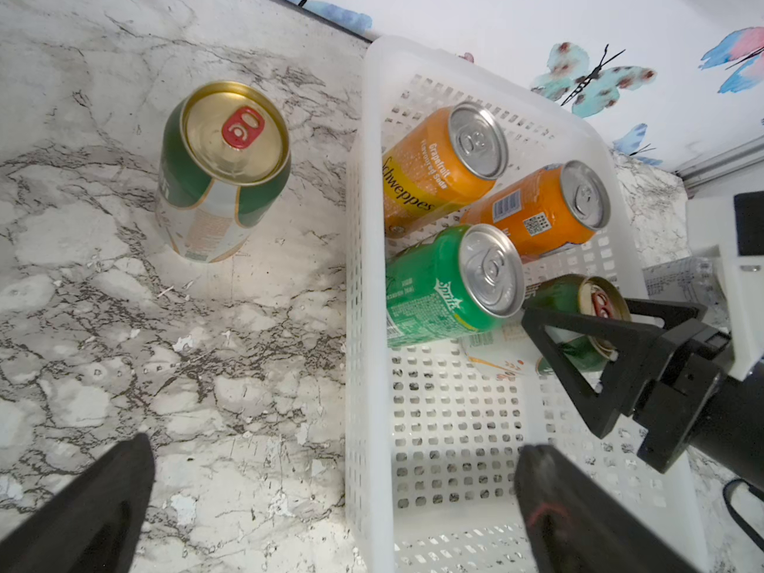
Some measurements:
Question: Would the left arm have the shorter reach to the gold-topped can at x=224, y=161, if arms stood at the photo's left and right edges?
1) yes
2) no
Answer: 1) yes

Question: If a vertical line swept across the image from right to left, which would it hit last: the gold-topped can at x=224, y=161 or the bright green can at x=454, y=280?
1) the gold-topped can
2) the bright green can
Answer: 1) the gold-topped can

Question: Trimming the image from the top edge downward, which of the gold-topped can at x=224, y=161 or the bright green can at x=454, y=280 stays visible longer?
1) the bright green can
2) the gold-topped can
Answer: 1) the bright green can

